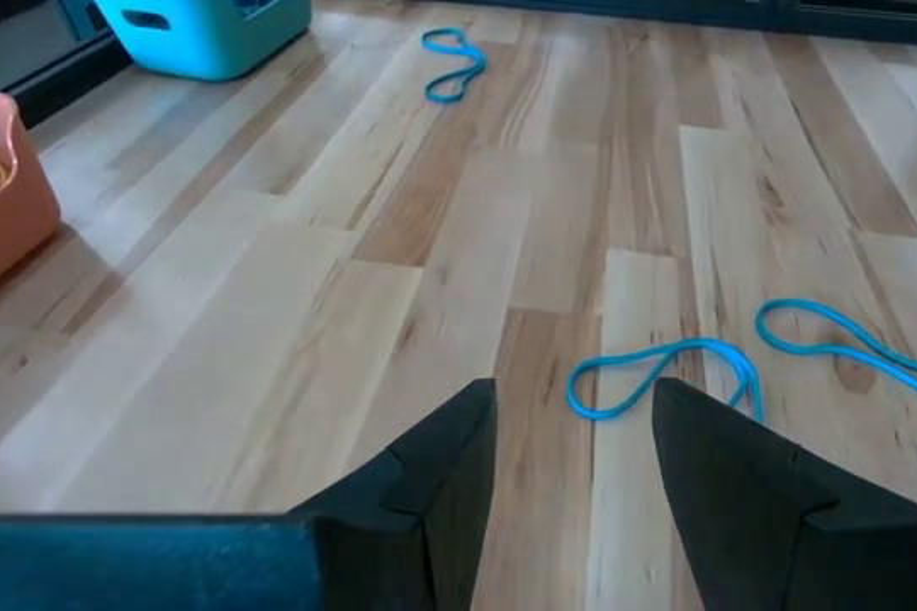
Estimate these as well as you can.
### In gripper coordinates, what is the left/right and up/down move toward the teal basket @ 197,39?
Shift 9.3 inches to the left and 4.0 inches up.

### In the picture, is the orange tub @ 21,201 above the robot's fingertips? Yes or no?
Yes.

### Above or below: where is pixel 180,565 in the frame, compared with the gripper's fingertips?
In the frame, pixel 180,565 is below the gripper's fingertips.

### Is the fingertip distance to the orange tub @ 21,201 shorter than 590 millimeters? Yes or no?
Yes.

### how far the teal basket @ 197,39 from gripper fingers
15.8 inches in a straight line.

